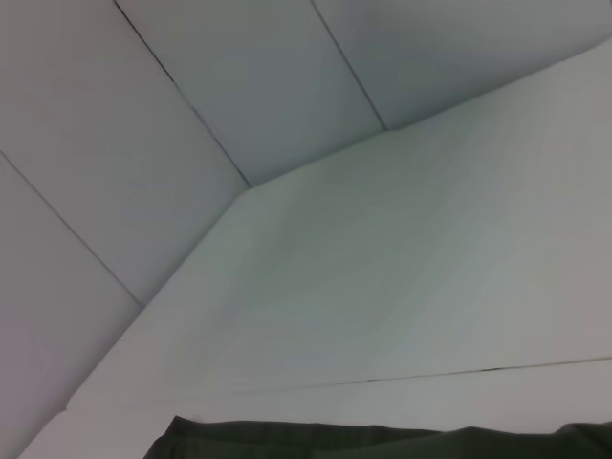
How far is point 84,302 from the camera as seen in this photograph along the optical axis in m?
0.981

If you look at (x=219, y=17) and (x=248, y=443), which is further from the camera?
(x=219, y=17)

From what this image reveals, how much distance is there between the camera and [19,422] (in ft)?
2.862

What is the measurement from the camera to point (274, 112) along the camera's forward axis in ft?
3.674

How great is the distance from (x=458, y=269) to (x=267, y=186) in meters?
0.695

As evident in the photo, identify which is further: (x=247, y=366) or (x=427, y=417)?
(x=247, y=366)

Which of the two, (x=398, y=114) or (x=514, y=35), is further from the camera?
(x=398, y=114)

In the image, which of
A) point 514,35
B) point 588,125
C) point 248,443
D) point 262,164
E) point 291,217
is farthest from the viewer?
point 262,164

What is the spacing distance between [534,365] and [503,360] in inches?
1.01

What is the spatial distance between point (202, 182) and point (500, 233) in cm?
76.6

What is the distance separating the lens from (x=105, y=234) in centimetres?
103.0

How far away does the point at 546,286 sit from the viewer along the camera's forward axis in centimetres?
47.5

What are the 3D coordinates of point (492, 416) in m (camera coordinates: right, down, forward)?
(0.125, 0.126, 0.401)

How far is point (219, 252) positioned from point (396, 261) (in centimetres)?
47.6

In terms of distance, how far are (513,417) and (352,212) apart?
0.472 m

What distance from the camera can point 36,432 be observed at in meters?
0.883

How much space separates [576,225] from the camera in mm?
516

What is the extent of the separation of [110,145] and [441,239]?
0.687 m

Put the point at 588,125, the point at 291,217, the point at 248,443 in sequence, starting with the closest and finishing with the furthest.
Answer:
the point at 248,443 → the point at 588,125 → the point at 291,217

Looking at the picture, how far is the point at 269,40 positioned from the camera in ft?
3.335

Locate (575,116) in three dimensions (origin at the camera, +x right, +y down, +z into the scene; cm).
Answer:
(30.6, -13.5, 67.9)

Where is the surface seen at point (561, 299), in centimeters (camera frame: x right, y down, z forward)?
(19.4, 5.2, 45.3)

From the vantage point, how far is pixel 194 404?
65.9 centimetres
